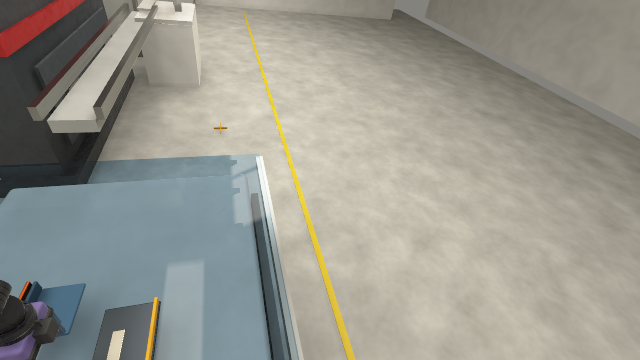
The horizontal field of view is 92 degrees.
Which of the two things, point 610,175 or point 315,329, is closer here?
point 315,329

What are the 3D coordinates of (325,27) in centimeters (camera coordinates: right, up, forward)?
(12.2, 337.1, 686.5)

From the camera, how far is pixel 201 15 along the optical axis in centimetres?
636.3

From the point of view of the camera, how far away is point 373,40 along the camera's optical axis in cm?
652.1

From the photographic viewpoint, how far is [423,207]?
260.3 cm

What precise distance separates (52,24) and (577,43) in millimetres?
7178

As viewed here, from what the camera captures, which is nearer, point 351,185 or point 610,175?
point 351,185

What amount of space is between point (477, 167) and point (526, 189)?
47.5 centimetres

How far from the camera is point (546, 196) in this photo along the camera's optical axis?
294.6 centimetres

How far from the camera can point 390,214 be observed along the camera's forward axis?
2488 millimetres

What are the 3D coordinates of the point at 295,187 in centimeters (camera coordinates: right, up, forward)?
(-20.5, -6.3, 259.8)

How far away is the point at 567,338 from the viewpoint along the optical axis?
6.067 ft

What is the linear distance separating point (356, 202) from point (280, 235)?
0.71 metres

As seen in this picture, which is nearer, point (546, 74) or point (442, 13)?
point (546, 74)

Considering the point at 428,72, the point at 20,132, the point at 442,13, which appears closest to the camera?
the point at 20,132

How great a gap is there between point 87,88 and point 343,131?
2.26 m

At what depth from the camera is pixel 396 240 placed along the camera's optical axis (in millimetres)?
2281

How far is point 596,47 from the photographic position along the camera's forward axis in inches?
200.02

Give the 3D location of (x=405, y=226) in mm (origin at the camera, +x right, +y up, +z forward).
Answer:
(662, -360, 2404)

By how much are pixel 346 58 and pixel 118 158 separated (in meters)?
4.01

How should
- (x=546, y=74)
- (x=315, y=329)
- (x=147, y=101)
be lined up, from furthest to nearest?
(x=546, y=74), (x=147, y=101), (x=315, y=329)

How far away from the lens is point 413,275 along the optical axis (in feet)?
6.76

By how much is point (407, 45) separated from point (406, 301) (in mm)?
6010
